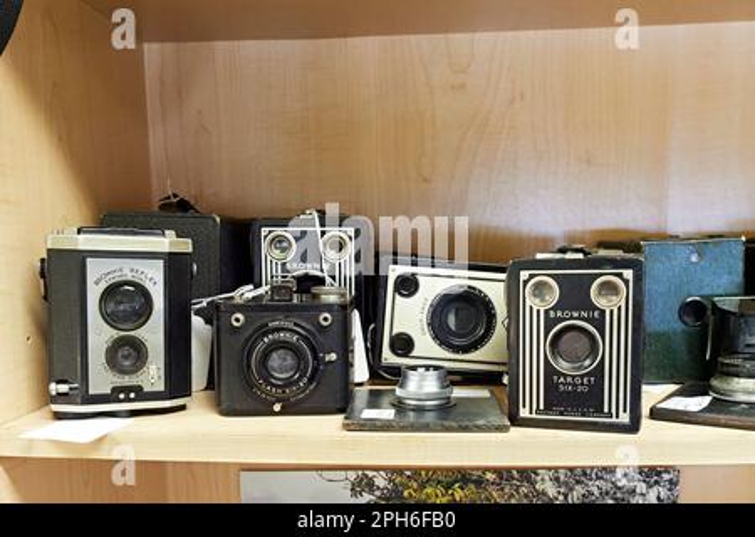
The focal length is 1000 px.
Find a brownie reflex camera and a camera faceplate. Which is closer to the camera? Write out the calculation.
Brownie reflex camera: at (118, 321), depth ~ 66.6 cm
Camera faceplate: at (445, 319), depth ~ 74.3 cm
Compare the depths: 66.6 < 74.3
Closer to the camera: brownie reflex camera
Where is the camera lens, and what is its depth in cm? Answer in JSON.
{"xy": [462, 319], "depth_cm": 74.3}
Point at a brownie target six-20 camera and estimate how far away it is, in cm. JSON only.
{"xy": [576, 341], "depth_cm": 64.1}
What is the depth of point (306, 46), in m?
0.868
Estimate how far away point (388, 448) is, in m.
0.632
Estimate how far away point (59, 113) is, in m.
0.727
